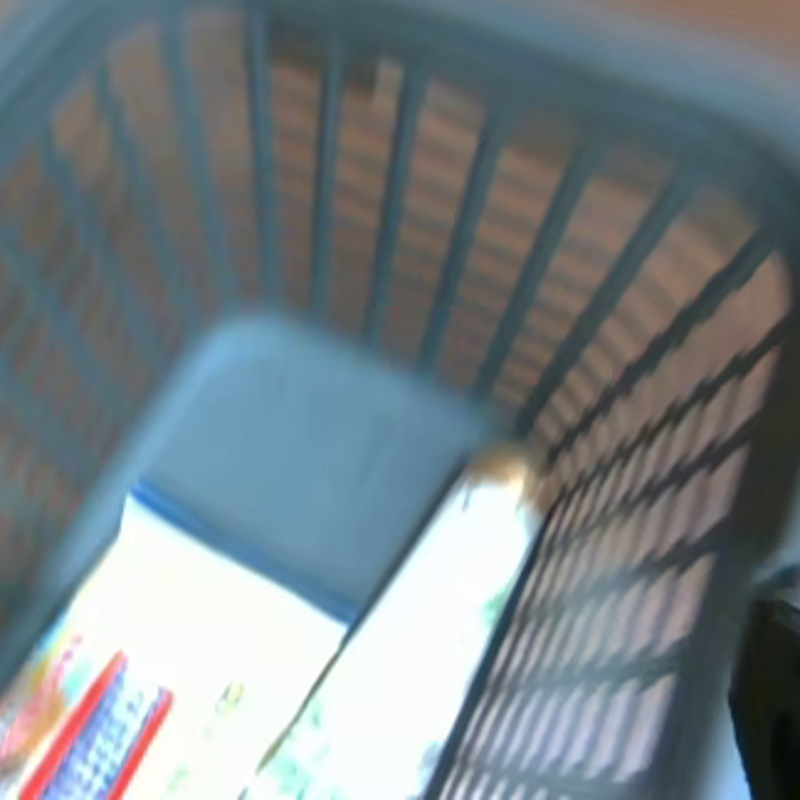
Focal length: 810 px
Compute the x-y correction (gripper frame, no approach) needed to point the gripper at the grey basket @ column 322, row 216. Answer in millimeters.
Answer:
11 mm right, 40 mm down.
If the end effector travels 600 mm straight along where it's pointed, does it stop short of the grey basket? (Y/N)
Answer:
N.
